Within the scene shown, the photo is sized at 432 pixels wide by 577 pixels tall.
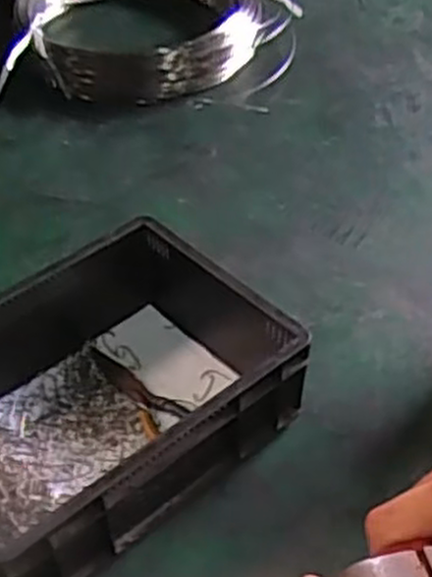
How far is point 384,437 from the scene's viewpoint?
0.75m

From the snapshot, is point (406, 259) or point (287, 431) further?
point (406, 259)

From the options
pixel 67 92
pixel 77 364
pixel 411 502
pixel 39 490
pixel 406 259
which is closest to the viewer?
pixel 411 502

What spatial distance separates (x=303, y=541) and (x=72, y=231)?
19.88 inches

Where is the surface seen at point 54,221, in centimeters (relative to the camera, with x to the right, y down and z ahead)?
(-20.2, -8.0, 100.5)

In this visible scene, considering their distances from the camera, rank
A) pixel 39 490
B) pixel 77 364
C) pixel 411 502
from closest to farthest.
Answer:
pixel 411 502, pixel 39 490, pixel 77 364

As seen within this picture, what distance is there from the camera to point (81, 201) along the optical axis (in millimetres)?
1027

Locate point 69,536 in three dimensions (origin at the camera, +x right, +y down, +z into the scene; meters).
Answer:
(-0.115, 0.192, 0.584)

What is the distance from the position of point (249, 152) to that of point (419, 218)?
10.16 inches

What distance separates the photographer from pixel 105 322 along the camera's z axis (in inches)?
34.05

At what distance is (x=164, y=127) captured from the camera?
115.3 centimetres

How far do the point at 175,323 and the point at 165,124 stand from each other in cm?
39.8

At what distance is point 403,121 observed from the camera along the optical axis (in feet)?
3.81

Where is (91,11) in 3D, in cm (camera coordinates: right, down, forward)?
(-20.3, -44.7, 136.8)

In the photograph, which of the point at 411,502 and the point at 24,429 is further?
the point at 24,429

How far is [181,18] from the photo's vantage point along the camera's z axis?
140.0 centimetres

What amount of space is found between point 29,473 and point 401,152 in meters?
0.68

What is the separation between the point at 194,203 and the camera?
1.02 metres

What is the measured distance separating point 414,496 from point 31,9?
120.4 cm

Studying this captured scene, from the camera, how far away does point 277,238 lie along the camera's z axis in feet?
3.20

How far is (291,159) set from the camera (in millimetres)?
1100

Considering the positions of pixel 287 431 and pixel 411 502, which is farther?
pixel 287 431

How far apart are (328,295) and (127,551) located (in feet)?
1.27
